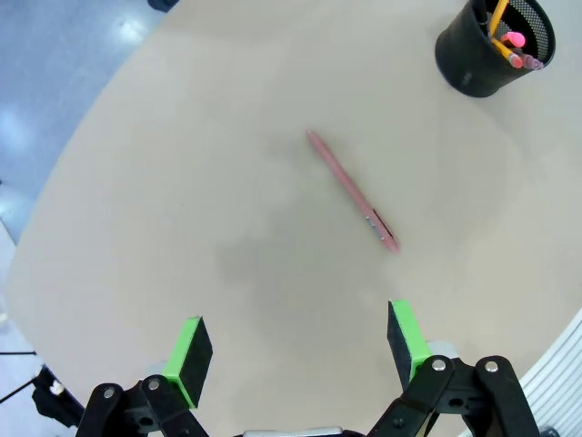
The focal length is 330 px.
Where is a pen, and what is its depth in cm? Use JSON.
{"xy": [354, 190], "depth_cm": 30.0}
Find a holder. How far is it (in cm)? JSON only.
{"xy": [468, 56], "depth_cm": 22.3}
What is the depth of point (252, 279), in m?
0.324
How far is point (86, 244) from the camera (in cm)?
34.0
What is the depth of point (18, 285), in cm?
36.3
